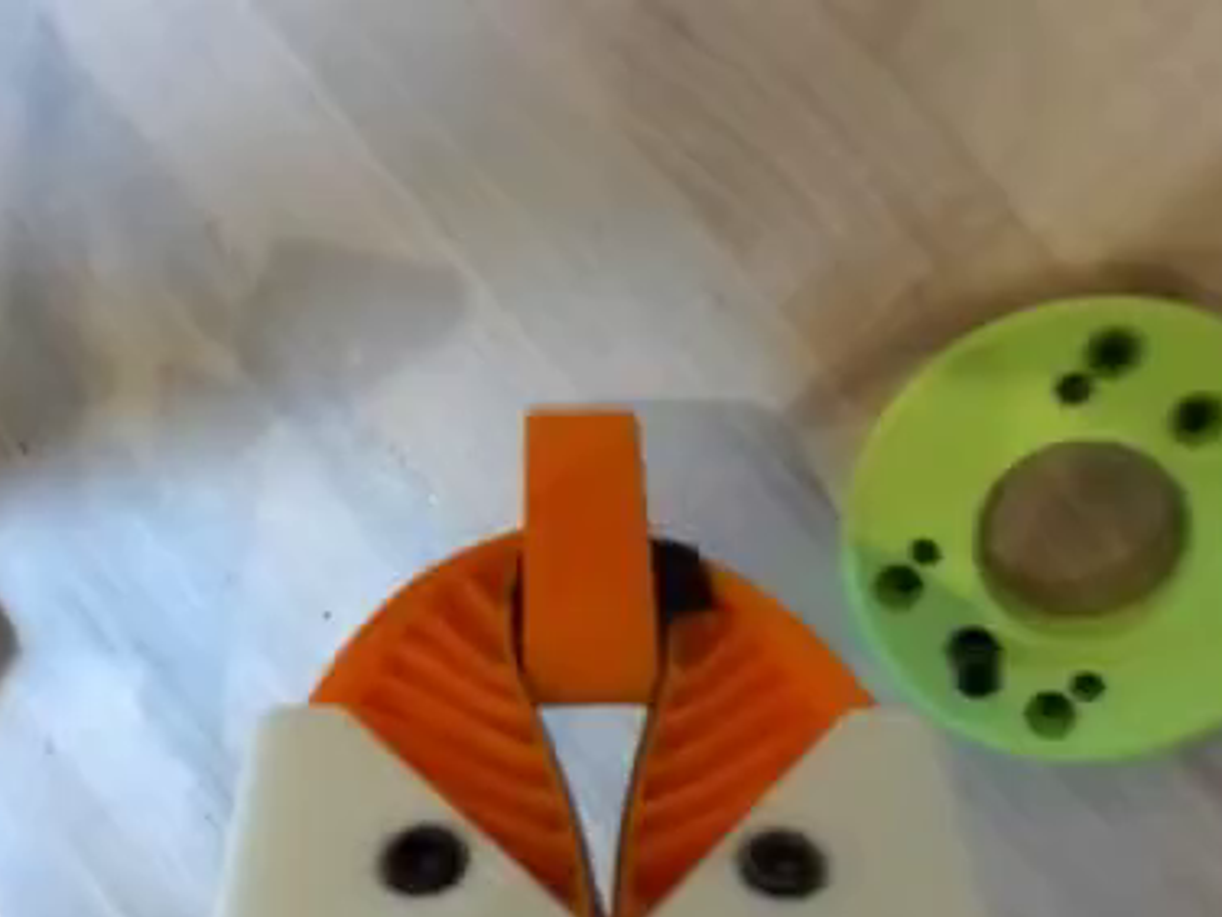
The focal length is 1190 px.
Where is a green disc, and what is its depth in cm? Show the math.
Location: (1129, 372)
Edge pixels: (1100, 297), (1100, 759)
Span in the image = 759 − 297 = 462 px
Physical span ≈ 8.9 cm
Distance = focal length × physical span / span in the image = 1190 × 8.9 / 462 = 22.9 cm
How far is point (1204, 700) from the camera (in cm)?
22.5
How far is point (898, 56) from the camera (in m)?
0.243
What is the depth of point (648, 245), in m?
0.270
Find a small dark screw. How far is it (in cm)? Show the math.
Location: (781, 863)
Edge pixels: (739, 864), (827, 864)
Span in the image = 827 − 739 = 88 px
Physical span ≈ 1.1 cm
Distance = focal length × physical span / span in the image = 1190 × 1.1 / 88 = 14.9 cm
